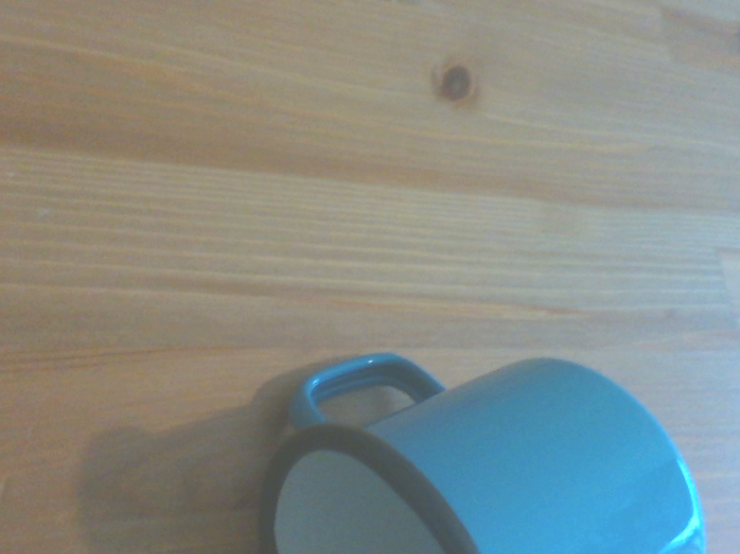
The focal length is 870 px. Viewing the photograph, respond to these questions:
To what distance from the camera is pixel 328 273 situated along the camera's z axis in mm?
283

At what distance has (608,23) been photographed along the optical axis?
39.6 cm

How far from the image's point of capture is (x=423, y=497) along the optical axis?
18.0 cm

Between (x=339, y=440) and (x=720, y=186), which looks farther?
(x=720, y=186)

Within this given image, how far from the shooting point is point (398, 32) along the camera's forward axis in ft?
1.10

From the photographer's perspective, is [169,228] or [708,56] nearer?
[169,228]

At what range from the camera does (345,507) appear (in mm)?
203

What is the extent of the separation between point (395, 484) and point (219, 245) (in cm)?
11.2

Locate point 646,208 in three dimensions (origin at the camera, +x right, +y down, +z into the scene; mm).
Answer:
(116, -29, 363)

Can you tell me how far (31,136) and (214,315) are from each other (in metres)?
0.07

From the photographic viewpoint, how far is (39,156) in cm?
25.5

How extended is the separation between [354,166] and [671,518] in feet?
0.51

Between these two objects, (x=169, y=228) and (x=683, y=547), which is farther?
(x=169, y=228)

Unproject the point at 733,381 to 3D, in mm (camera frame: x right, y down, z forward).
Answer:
(146, 42, 349)

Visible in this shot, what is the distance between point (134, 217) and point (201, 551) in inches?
3.84

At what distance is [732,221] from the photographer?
38.5 cm

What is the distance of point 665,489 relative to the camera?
8.22 inches

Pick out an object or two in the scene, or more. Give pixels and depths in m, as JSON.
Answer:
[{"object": "mug", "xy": [514, 485], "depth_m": 0.190}]
